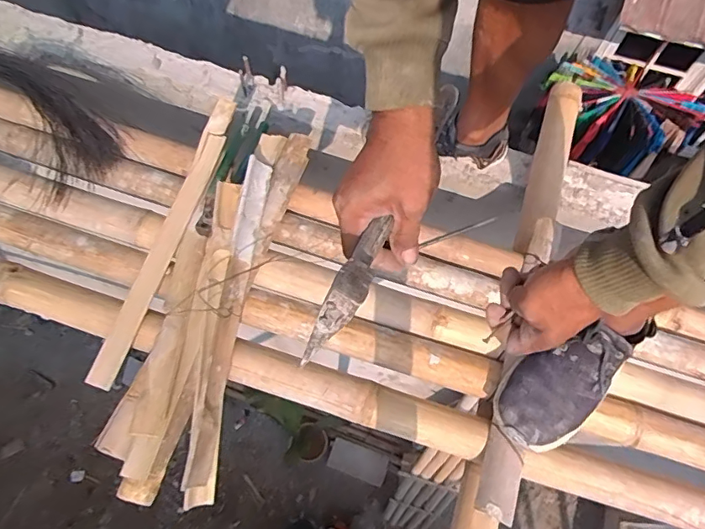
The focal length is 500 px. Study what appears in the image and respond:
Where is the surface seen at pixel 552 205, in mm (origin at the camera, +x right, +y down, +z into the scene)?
(376, -111, 938)

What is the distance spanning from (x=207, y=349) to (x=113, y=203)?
0.979ft

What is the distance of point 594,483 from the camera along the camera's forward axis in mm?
686

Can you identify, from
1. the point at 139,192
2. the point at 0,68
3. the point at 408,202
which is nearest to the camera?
the point at 408,202

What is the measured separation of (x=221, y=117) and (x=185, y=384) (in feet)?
1.40

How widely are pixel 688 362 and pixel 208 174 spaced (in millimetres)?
803

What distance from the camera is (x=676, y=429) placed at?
0.70 metres

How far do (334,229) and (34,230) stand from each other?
46.7cm

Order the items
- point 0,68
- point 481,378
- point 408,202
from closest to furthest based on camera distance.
point 408,202, point 481,378, point 0,68

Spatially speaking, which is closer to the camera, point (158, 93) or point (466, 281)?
point (466, 281)

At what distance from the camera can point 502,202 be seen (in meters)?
1.10

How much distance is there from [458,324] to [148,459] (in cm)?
46.3

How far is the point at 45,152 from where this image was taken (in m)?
0.83

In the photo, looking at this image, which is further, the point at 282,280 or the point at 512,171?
the point at 512,171

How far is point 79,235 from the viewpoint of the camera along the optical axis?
2.595ft

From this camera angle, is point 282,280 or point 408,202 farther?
point 282,280

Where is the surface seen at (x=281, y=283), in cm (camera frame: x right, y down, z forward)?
(-11.1, 2.8, 79.1)

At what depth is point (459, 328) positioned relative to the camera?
2.505 ft

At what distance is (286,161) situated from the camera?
815mm

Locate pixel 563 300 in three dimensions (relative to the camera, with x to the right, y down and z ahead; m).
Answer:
(0.168, 0.028, 0.401)

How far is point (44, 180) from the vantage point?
0.81m

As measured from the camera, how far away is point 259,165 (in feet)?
2.54

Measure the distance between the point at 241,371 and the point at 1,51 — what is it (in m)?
0.84
